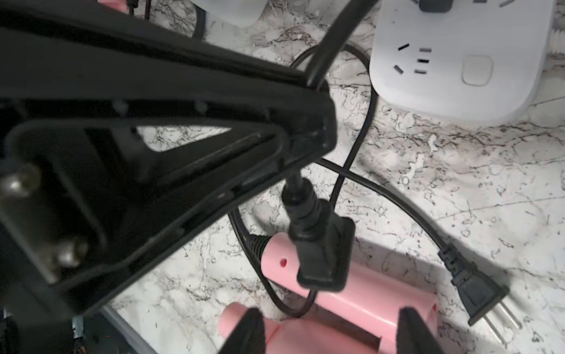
Is the surface at 561,215 less than 4 in away from where the picture was taken? Reply YES or NO. Answer: NO
From the camera's point of view, is the loose two-pin plug at 475,295 or the surface at 87,15 farther away? Answer: The loose two-pin plug at 475,295 is more distant.
How big is the depth gap between the surface at 89,343 and the surface at 408,242? Roughly is fine. Answer: 9 in.
Of the surface at 376,42 and the surface at 553,173, which has the smaller depth? Answer: It looks like the surface at 553,173 is nearer.
